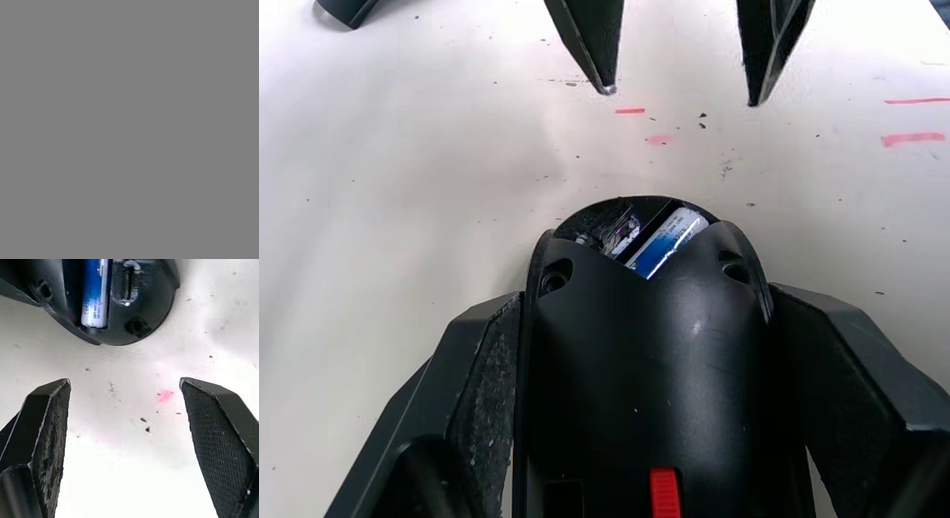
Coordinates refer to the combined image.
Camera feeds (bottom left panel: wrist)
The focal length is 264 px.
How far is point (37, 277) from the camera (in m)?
0.114
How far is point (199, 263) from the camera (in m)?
0.120
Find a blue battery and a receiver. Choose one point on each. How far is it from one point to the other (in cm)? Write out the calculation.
Blue battery: at (94, 286), depth ≈ 11.0 cm
Receiver: at (126, 281), depth ≈ 10.8 cm
Difference in the image plane ≈ 1.3 cm
Depth difference = 11.0 − 10.8 = 0.2 cm
Straight-line distance = √(difference in the image plane² + depth difference²) = √(1.3² + 0.2²) = 1.3 cm
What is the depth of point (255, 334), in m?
0.122
